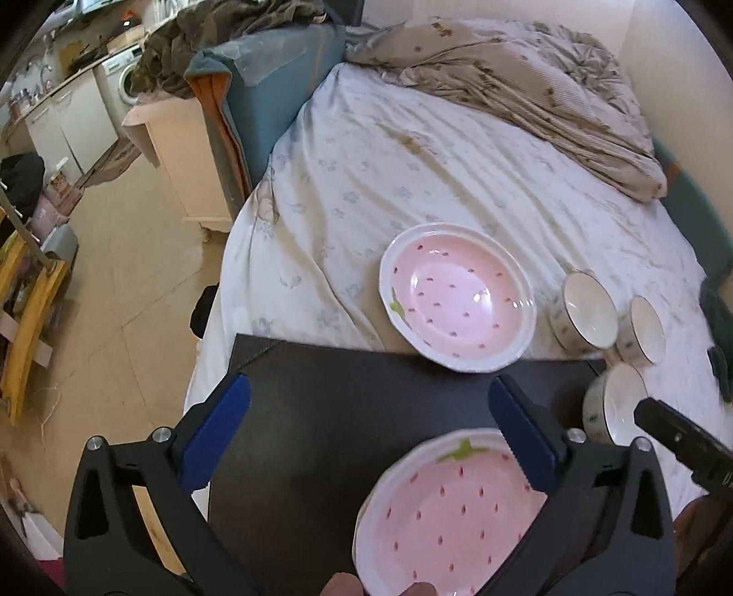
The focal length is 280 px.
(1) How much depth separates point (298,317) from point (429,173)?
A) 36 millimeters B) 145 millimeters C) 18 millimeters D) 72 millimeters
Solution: B
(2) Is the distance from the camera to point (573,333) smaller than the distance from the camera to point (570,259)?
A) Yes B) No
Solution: A
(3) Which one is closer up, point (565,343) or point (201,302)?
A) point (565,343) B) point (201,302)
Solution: A
